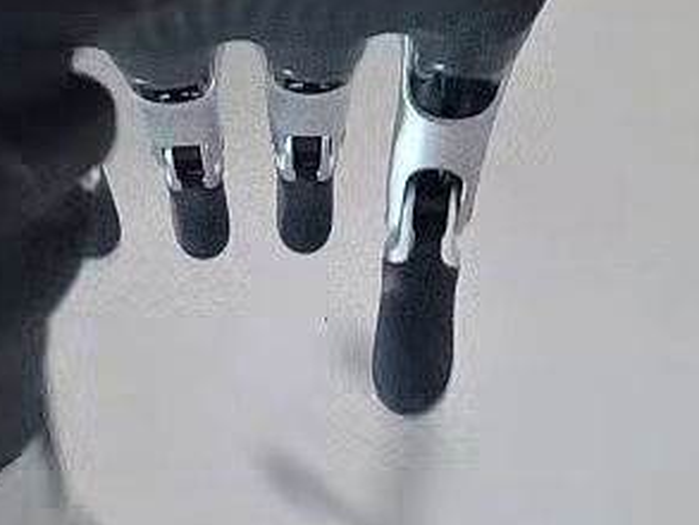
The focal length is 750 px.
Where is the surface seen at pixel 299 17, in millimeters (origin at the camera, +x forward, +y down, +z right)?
(88, -28, -6)

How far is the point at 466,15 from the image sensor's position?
0.091m

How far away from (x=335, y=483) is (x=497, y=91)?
298 mm

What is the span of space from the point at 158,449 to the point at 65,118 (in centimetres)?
37.3

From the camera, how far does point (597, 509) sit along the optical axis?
370mm

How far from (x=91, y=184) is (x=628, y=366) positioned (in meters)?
0.364

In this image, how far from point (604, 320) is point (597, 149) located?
0.091m

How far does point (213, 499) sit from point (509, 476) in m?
0.155

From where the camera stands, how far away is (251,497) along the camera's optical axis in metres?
0.391

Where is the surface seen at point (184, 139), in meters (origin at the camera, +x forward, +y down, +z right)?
(0.167, -0.027, -0.037)

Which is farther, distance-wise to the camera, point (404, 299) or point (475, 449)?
point (475, 449)

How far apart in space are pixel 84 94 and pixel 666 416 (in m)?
0.373

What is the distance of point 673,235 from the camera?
1.303 ft

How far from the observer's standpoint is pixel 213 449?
0.399 m

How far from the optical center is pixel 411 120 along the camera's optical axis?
12.9cm

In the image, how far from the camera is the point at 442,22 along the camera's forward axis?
0.302 ft

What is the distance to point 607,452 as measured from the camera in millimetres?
376

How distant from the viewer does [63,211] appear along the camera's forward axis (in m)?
0.060

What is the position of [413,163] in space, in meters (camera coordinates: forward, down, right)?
(0.140, -0.018, 0.012)
